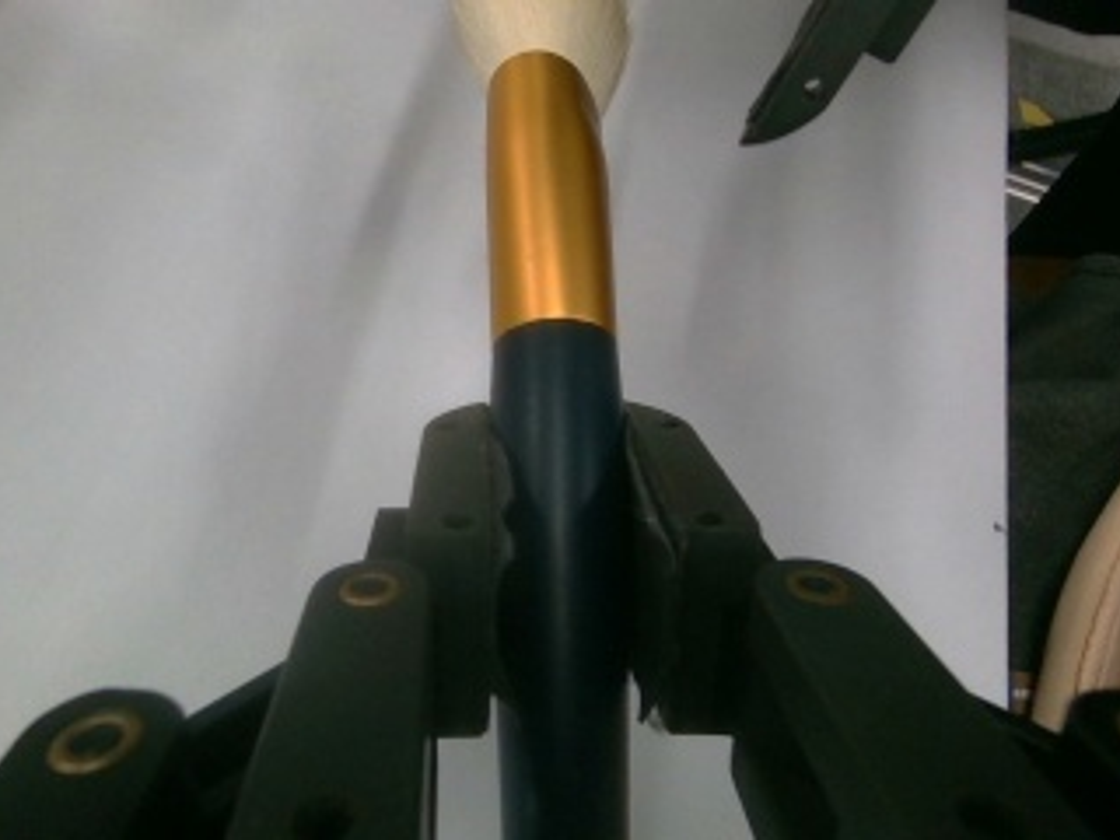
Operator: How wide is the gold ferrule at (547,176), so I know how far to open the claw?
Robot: 1.5 cm
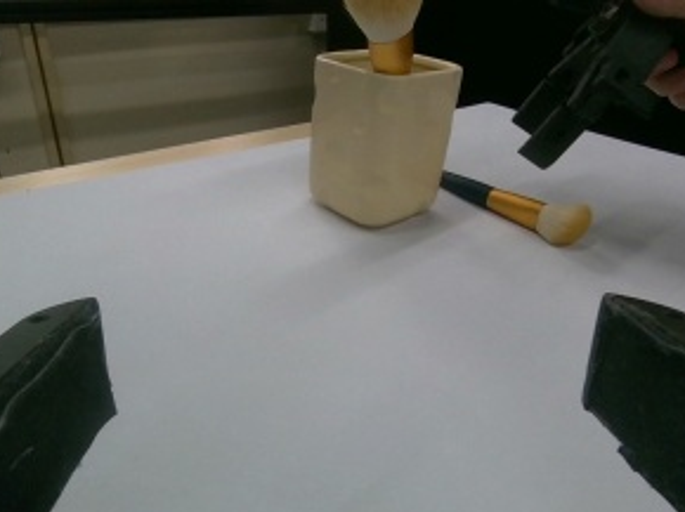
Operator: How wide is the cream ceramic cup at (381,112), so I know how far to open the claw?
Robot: 9.7 cm
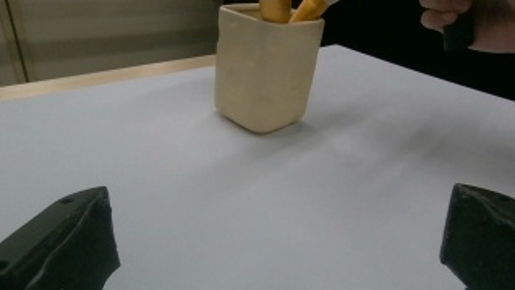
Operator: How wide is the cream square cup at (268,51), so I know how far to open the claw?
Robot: 9.9 cm
